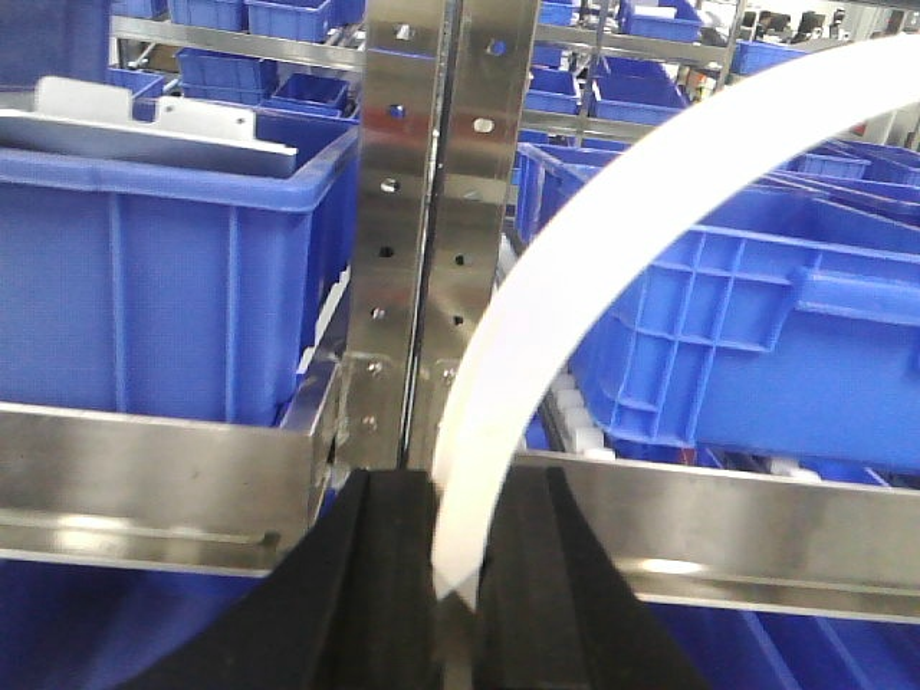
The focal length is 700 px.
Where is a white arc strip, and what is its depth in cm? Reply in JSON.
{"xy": [480, 431], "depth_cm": 9.7}
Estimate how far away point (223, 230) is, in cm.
39.0
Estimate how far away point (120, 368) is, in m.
0.41
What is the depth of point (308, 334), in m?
0.48
